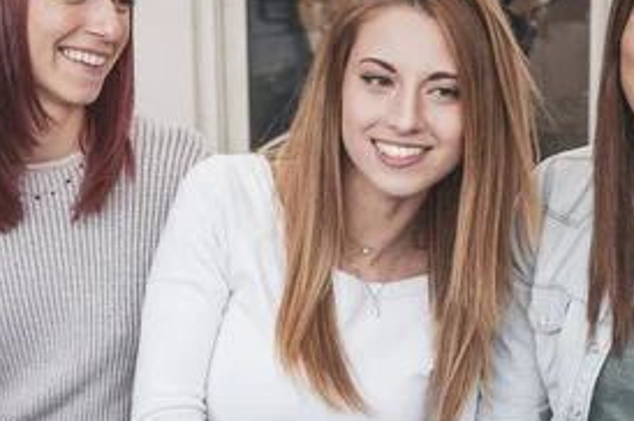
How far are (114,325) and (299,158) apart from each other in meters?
0.38

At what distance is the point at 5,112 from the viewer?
1872 millimetres

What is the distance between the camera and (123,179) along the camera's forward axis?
76.1 inches

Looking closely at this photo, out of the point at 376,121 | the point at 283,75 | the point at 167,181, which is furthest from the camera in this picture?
the point at 283,75

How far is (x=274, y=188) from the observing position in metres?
1.77

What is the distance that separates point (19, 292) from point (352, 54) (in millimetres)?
571

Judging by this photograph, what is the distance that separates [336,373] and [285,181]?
0.27m

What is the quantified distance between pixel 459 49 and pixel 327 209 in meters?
0.26

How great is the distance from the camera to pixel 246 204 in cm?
175

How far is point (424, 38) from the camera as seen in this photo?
164cm

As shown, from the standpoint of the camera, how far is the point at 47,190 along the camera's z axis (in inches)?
74.5

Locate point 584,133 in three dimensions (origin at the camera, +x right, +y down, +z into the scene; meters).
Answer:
(0.85, -0.25, 4.32)

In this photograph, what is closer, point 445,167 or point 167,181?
point 445,167

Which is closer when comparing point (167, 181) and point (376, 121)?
point (376, 121)

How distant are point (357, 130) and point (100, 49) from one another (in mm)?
451

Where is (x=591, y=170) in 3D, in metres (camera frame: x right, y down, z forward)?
(0.36, -0.05, 1.76)

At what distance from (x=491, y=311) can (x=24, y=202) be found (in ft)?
2.24

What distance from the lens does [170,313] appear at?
1686mm

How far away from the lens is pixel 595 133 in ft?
5.66

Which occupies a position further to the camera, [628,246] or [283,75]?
[283,75]

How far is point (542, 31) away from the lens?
429 cm

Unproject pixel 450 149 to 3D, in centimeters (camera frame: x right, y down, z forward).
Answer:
(16, -7, 164)

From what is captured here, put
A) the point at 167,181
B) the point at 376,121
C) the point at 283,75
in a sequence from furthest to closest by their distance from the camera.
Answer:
1. the point at 283,75
2. the point at 167,181
3. the point at 376,121
